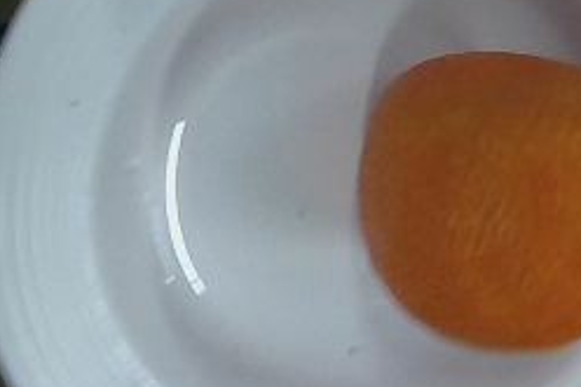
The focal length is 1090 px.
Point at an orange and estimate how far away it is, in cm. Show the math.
Location: (507, 170)
Opposite edges: (508, 55), (508, 348)
Size in pixels = 348 - 55 = 293 px
Physical size ≈ 7.1 cm
Depth = focal length * physical size / size in pixels = 1090 * 7.1 / 293 = 26.4 cm
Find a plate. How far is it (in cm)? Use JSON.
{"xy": [195, 334], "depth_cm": 29.7}
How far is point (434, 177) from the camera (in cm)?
25.4
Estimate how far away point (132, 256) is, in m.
0.283
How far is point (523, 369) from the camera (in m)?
0.315
